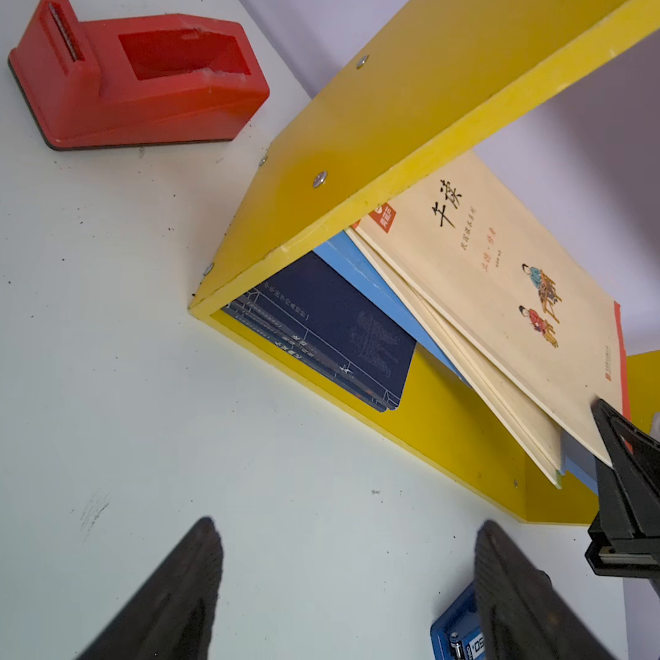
To reach the red tape dispenser, how far do I go left or right, up or down, forward or back? Answer: Left by 6 inches / up by 3 inches / forward by 9 inches
Sideways, where's the book located at [456, 233] compared to the fingertips? Answer: Right by 3 inches
How far ahead of the fingertips, along the gripper's axis, is the book located at [456, 233]? Answer: 9 inches
